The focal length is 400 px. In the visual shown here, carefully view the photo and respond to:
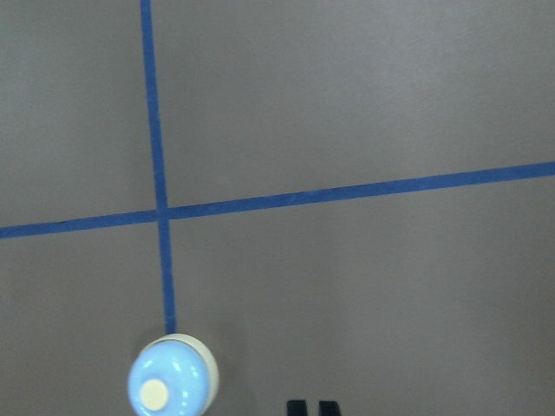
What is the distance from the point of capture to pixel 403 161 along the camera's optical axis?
0.300 meters

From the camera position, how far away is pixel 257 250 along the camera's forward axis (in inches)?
12.35

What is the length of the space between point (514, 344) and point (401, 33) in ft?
0.795

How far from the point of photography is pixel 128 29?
340mm

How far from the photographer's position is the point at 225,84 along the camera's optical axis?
327 mm

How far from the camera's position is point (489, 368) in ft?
0.914

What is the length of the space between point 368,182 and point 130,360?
236mm

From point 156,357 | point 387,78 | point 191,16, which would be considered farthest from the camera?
point 191,16

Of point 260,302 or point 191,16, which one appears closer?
point 260,302

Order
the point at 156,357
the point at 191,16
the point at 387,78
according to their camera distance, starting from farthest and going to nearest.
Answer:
the point at 191,16, the point at 387,78, the point at 156,357

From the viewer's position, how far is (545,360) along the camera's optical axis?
27.3 centimetres

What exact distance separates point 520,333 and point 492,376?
0.036 m

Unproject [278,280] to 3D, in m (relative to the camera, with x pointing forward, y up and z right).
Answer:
(0.309, -0.057, 0.001)

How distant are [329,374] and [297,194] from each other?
136mm

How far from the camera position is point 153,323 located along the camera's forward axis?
0.322 m

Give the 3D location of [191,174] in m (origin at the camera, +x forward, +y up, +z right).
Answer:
(0.325, 0.026, -0.070)

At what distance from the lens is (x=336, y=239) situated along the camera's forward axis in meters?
0.303

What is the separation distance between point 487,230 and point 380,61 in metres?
0.149

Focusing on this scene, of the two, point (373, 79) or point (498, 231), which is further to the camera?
point (373, 79)

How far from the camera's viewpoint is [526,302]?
10.97 inches

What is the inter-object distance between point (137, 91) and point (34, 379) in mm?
257

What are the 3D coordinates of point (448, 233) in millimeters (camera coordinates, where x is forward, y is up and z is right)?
(291, -20, 124)

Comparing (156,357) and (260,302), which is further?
(260,302)
